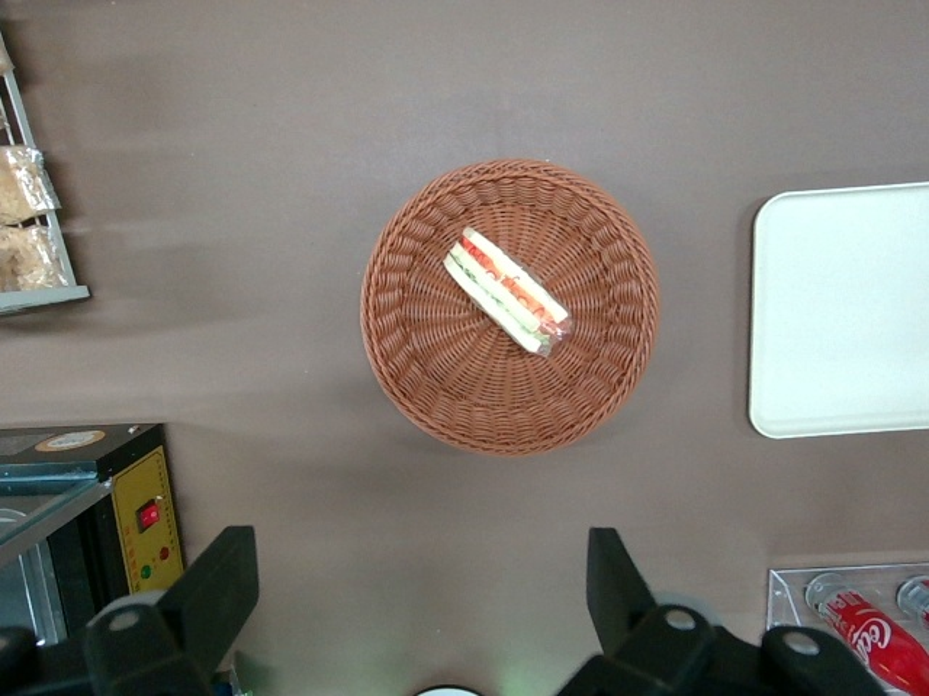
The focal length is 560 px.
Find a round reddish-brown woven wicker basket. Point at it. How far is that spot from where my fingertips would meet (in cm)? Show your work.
Where the fingertips would meet: pixel (426, 535), depth ≈ 16.3 cm
Round reddish-brown woven wicker basket: pixel (450, 369), depth ≈ 60.8 cm
Forward = object depth - fingertip depth = 60.8 - 16.3 = 44.5 cm
Right of the fingertips ≈ -0.7 cm
Down from the fingertips ≈ -3.8 cm
Total distance = sqrt(forward^2 + right^2 + down^2) = sqrt(44.5^2 + (-0.7)^2 + (-3.8)^2) = 44.7 cm
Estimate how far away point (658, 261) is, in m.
0.60
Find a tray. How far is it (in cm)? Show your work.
Position in the image: (839, 297)
Opposite edges: (839, 189), (839, 432)
Size in the image = 432 - 189 = 243 px
Actual size ≈ 26.5 cm
Distance = focal length * actual size / size in the image = 560 * 26.5 / 243 = 61.1 cm
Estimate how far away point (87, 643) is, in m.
0.10
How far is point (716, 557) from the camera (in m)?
0.66
